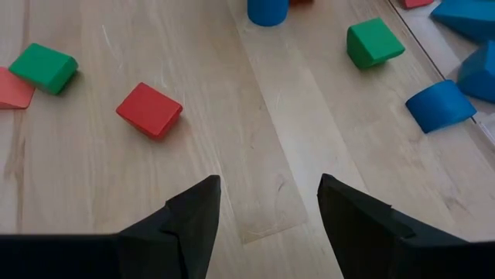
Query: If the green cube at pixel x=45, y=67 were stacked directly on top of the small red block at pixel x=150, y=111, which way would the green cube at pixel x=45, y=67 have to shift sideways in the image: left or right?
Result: right
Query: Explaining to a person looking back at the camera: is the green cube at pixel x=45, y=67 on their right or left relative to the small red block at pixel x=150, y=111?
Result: right
